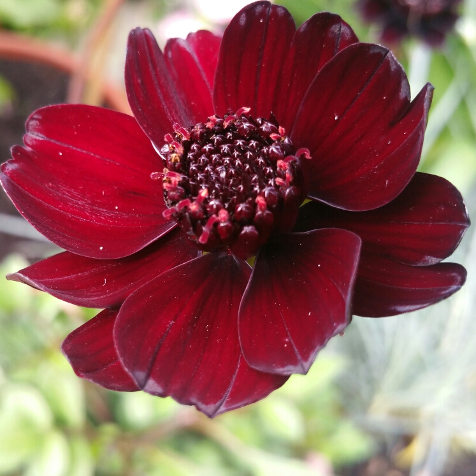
what is distance between the dark disc floret at column 231, row 181 and the flower petal at column 106, row 272
In cm, please. Just the number. 1.4
Depth to the dark disc floret, please. In cm, please. Just the number. 6.3
how far away is the flower petal at column 106, row 272 from the camera in this shot
In cm, please. Just the number. 6.5
